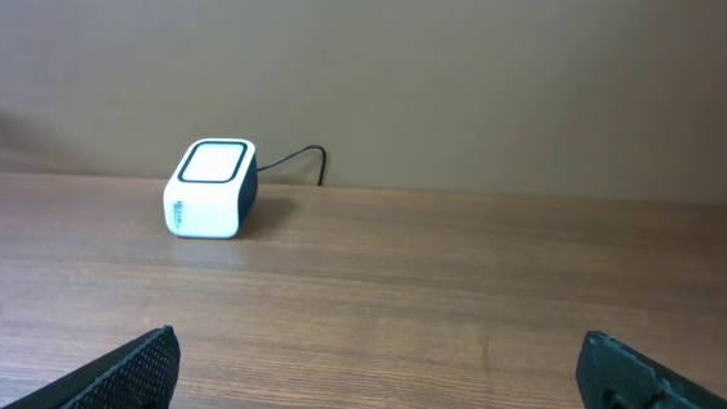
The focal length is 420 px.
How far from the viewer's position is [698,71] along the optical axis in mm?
514

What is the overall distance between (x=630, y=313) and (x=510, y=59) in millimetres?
336

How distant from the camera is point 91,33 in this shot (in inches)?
22.92

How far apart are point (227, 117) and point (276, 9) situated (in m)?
0.170

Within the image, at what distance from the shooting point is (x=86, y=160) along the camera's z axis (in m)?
0.675

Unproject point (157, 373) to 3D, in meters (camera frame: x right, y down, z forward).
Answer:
(-0.043, 0.035, 0.088)

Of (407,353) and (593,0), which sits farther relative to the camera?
(593,0)

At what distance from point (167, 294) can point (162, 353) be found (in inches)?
13.97

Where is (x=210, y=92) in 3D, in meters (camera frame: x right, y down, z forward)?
(-0.218, -0.160, 0.601)

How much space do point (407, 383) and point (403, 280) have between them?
0.422 ft

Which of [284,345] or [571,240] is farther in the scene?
[571,240]

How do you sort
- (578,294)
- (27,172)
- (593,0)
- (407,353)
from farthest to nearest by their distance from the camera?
(27,172)
(593,0)
(578,294)
(407,353)

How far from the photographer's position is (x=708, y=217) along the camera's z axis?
21.52 inches

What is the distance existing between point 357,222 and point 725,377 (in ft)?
1.255

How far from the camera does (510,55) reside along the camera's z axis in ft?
1.747

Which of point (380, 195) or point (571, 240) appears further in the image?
point (380, 195)

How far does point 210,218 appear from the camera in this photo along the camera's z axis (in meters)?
0.487

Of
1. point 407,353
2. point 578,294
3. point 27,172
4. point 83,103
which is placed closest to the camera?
point 407,353

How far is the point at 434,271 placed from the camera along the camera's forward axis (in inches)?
17.34

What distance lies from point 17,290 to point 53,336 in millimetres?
98

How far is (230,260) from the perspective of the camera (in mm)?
460

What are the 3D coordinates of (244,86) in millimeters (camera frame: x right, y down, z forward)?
(-168, -167, 592)

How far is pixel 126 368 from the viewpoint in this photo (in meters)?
0.078
